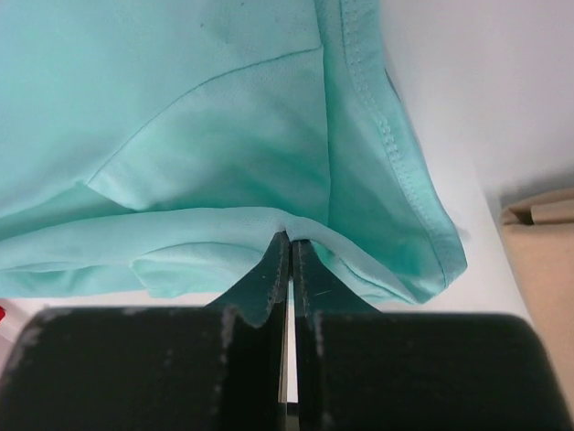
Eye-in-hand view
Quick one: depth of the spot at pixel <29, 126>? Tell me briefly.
The z-distance from the camera to the spot at pixel <29, 126> is 9.4 in.
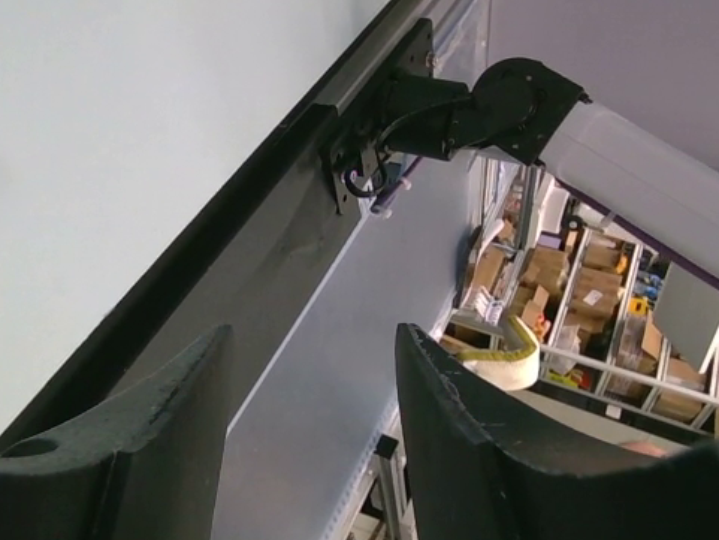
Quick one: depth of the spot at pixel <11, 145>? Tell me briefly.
The z-distance from the camera to the spot at pixel <11, 145> is 8.0 in.
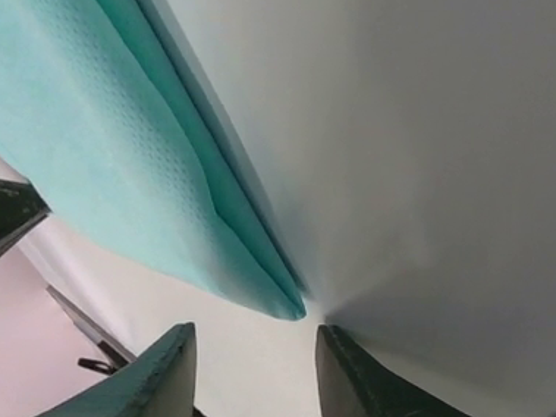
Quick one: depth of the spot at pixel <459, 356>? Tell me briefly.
The z-distance from the camera to the spot at pixel <459, 356> is 4.3 in.
